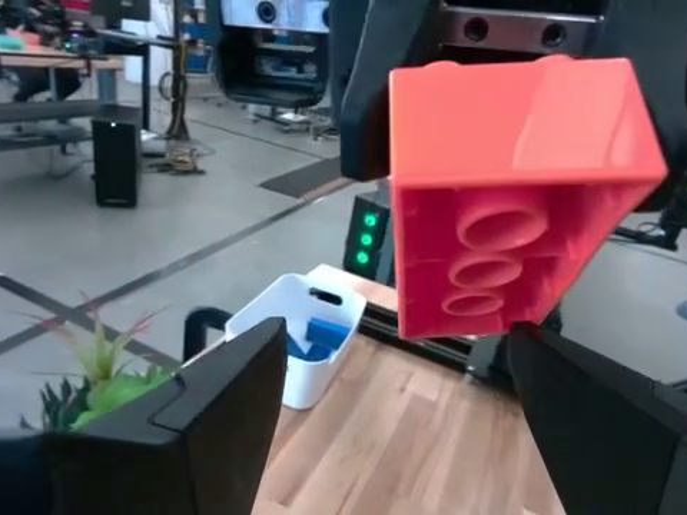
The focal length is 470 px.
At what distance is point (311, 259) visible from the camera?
3058mm

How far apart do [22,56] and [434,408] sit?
12.079 ft

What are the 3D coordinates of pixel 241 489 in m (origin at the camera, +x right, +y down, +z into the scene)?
(-0.017, 0.039, 0.078)

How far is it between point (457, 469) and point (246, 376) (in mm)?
531

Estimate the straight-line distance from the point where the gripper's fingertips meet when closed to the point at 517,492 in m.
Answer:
0.512

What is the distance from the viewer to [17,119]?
320.9 centimetres

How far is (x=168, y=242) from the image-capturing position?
297.6cm

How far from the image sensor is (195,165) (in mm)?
4424

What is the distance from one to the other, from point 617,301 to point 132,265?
3.030m

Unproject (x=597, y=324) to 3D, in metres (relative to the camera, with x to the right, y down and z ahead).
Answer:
(1.498, 0.393, 2.646)

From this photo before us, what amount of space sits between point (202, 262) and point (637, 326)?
8.659 feet

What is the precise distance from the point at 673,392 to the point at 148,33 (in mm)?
5297

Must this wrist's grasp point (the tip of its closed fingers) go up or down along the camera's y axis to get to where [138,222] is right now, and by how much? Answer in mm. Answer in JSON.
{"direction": "up", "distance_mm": 254}

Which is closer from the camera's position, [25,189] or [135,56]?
[25,189]

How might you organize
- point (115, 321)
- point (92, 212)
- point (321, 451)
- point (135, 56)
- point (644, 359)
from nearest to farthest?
point (321, 451)
point (115, 321)
point (644, 359)
point (92, 212)
point (135, 56)

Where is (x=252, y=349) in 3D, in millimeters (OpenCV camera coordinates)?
(-17, 17, 87)

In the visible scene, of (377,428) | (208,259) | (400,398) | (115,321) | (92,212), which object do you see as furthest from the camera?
(92,212)

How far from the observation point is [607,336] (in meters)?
2.522

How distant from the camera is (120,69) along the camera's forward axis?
3850mm

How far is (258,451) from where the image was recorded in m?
0.086

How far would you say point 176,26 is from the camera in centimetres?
478.9

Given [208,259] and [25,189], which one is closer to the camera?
[208,259]

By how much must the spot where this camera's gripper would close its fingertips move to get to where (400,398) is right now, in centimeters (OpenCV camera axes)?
(6.3, 17.4, 52.4)

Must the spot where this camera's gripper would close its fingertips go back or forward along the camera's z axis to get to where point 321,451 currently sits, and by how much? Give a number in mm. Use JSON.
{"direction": "forward", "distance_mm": 422}

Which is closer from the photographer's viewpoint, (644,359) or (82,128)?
(644,359)

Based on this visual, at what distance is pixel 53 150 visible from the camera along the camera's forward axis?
3.930 m

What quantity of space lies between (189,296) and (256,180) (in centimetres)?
214.2
